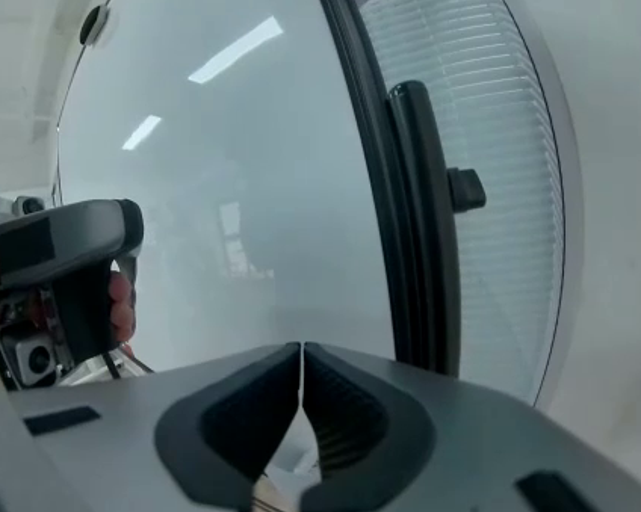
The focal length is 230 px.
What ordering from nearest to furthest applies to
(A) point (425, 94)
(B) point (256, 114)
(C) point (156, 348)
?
1. (A) point (425, 94)
2. (B) point (256, 114)
3. (C) point (156, 348)

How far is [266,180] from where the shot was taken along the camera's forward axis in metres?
0.158

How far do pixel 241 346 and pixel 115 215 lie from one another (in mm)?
188

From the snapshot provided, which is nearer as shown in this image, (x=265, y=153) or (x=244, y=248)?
(x=265, y=153)

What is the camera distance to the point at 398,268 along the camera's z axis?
13.0cm

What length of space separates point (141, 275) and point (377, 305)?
0.354m

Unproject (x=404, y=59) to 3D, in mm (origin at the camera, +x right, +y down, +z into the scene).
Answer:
(55, -119, 108)

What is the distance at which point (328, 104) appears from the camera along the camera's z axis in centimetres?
12.4

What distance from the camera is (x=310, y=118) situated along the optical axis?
132 mm

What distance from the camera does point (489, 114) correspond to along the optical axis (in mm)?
105

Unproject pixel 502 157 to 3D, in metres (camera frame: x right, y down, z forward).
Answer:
(0.110, -0.055, 0.110)

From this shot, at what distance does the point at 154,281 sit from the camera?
0.923ft

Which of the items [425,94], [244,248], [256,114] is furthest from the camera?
[244,248]

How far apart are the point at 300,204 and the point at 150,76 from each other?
272 mm

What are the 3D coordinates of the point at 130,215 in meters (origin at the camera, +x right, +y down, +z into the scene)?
(-0.087, -0.017, 0.083)

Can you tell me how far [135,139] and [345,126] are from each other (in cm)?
29.4

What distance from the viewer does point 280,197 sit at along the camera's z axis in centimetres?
15.7

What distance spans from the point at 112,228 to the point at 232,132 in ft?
0.409

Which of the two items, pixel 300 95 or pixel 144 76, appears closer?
pixel 300 95

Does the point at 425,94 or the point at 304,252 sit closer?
the point at 425,94

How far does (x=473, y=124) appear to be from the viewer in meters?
0.111

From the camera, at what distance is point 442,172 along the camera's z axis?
10.0 centimetres

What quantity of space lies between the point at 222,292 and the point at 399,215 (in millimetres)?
178
